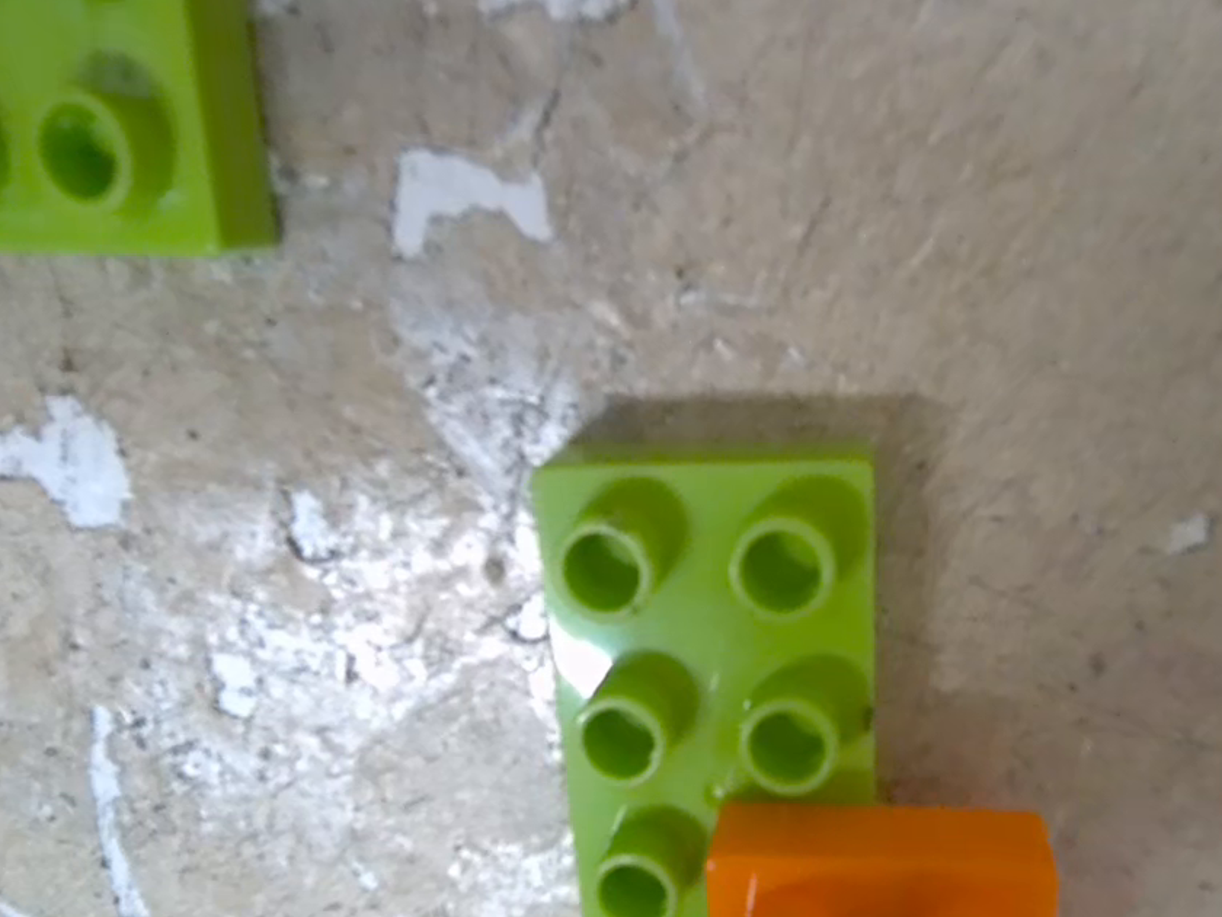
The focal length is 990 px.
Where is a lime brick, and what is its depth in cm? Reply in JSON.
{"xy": [700, 553], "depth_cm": 9.1}
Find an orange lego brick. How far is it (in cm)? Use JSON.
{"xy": [875, 911], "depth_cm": 8.9}
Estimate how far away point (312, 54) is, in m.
0.091
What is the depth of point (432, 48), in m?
0.089
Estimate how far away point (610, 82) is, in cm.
8.8
